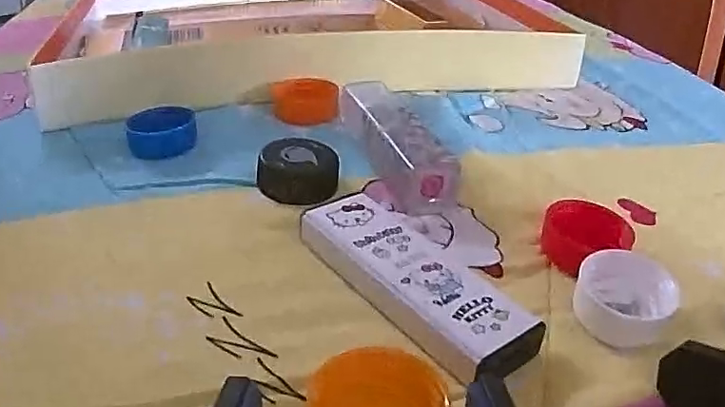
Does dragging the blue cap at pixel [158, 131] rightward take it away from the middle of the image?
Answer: no
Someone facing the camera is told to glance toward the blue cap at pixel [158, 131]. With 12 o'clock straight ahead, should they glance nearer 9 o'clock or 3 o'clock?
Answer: 3 o'clock
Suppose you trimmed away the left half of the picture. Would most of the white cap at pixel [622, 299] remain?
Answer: yes
